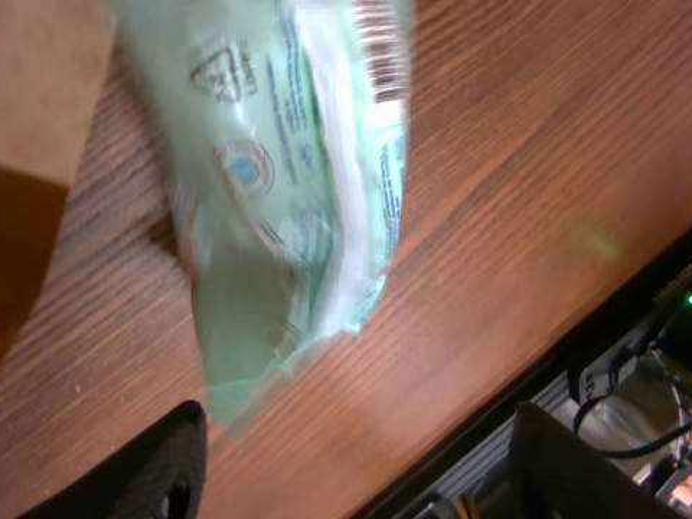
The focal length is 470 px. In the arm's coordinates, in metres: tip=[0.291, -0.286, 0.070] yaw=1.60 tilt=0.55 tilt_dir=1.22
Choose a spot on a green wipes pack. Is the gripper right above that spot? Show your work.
Green wipes pack: at (273, 74)
Going straight down, the gripper lands at: (282, 318)
Offset right in the picture ≈ 0.009 m
Offset up in the picture ≈ 0.056 m
Picture right, in the arm's axes = (cos(yaw), sin(yaw)) = (cos(1.60), sin(1.60)) = (-0.029, 1.000)
Picture up, in the arm's axes = (-sin(yaw), cos(yaw)) = (-1.000, -0.029)
Move = offset right × picture right + offset up × picture up = 0.009 × (-0.029, 1.000) + 0.056 × (-1.000, -0.029) = (-0.056, 0.007) m
Goal = tip + move = (0.291, -0.286) + (-0.056, 0.007) = (0.235, -0.279) m
Distance to move = √((-0.056)² + 0.007²) = 0.056 m
Lined up (within 0.02 m)? 0.056 ≥ 0.02, so no
